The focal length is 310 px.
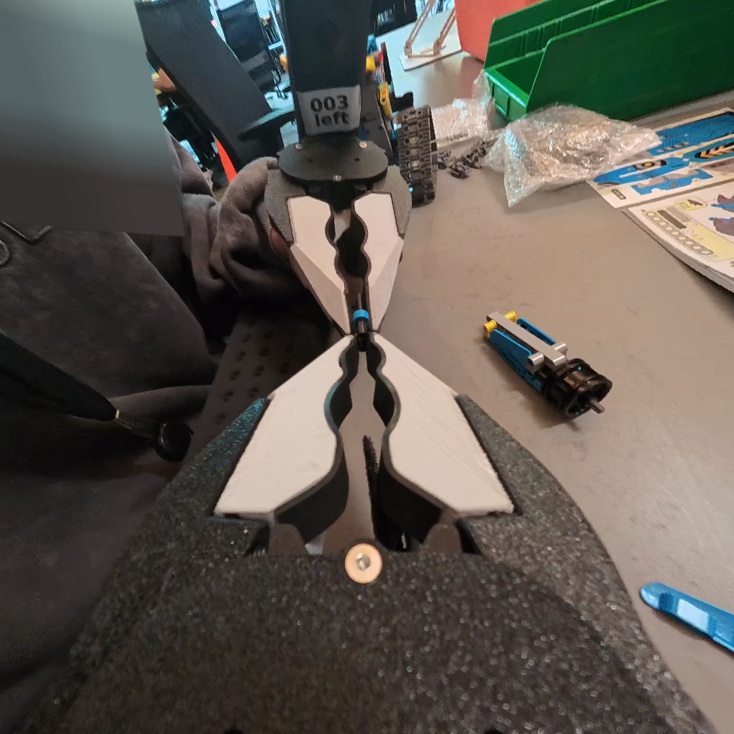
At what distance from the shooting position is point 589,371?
0.177 meters

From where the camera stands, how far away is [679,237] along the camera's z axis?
24.8 cm

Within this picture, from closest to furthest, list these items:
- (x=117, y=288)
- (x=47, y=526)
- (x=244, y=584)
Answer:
1. (x=244, y=584)
2. (x=47, y=526)
3. (x=117, y=288)

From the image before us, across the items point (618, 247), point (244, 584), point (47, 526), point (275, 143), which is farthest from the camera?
point (275, 143)

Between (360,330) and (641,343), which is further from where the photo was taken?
(641,343)

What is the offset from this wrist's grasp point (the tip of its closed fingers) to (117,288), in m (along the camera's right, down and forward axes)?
(-0.195, -0.046, 0.089)

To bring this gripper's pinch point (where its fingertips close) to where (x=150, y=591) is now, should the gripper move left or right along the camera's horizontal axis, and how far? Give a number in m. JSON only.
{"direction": "left", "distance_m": 0.035}

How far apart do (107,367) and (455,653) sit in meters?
0.287

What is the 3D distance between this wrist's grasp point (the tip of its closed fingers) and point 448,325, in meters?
0.132

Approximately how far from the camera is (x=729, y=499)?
0.488 ft

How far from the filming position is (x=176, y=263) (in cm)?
32.1

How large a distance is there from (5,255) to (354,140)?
0.234 meters

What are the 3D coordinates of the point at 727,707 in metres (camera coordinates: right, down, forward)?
(0.134, 0.126, 0.114)

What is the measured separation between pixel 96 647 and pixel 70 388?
200 millimetres

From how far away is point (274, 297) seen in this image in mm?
308

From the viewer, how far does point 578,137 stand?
300 millimetres

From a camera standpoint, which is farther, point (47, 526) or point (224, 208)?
point (224, 208)

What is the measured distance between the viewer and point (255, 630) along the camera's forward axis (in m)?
0.044

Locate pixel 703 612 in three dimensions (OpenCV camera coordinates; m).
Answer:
(0.137, 0.100, 0.125)

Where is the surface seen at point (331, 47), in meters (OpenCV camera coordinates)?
(-0.019, -0.172, 0.165)

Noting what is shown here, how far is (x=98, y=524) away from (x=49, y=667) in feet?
0.225

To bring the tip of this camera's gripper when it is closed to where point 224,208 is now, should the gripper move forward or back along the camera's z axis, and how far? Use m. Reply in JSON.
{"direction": "forward", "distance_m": 0.124}

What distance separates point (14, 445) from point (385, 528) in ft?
0.719

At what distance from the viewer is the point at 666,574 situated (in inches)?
5.49

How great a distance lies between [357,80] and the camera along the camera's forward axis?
0.602ft

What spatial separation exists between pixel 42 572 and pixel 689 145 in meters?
0.635

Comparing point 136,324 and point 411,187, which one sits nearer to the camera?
point 136,324
